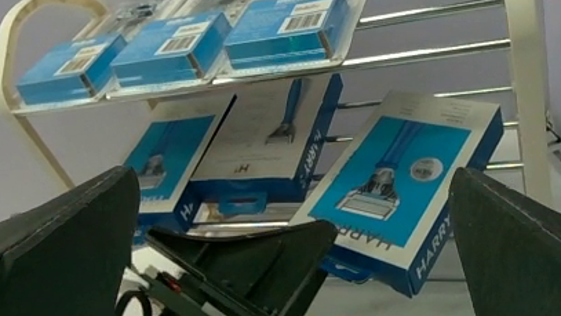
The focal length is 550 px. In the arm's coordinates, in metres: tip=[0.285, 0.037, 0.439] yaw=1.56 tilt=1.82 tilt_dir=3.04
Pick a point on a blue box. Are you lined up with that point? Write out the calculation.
Blue box: pixel (291, 28)
Spot straight below the gripper: below the picture
Offset right in the picture ≈ -0.023 m
Offset up in the picture ≈ 0.238 m
Picture right, in the arm's axes = (cos(yaw), sin(yaw)) = (cos(1.56), sin(1.56)) = (0.011, 1.000)
Picture up, in the arm's axes = (-sin(yaw), cos(yaw)) = (-1.000, 0.011)
Move = offset right · picture right + offset up · picture up = -0.023 · (0.011, 1.000) + 0.238 · (-1.000, 0.011) = (-0.238, -0.020) m
Target = tip + move = (0.285, 0.037) + (-0.238, -0.020) = (0.047, 0.017) m
Distance to move = √((-0.238)² + (-0.020)²) = 0.239 m
Lined up (within 0.02 m)? 0.239 ≥ 0.02, so no
